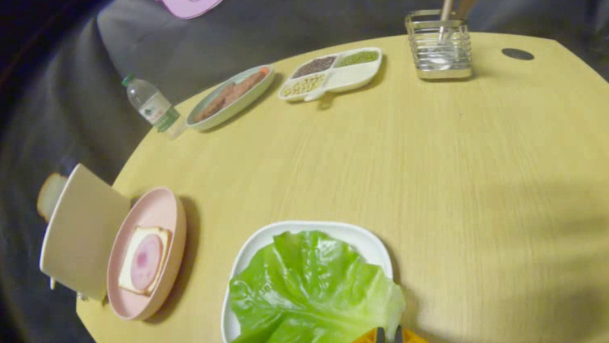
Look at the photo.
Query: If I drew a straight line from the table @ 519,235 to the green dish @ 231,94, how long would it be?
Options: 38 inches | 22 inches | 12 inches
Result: 22 inches
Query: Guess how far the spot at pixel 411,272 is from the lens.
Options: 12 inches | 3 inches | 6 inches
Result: 6 inches
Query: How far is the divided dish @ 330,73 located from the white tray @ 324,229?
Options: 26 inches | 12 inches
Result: 12 inches
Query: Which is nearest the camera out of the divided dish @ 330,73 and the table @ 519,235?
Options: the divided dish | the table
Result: the table
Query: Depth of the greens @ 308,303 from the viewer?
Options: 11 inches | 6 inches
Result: 6 inches
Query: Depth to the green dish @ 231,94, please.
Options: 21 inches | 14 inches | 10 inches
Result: 21 inches
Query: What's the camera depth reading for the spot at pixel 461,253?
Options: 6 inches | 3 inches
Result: 6 inches
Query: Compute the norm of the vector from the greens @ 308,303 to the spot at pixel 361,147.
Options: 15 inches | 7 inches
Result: 7 inches
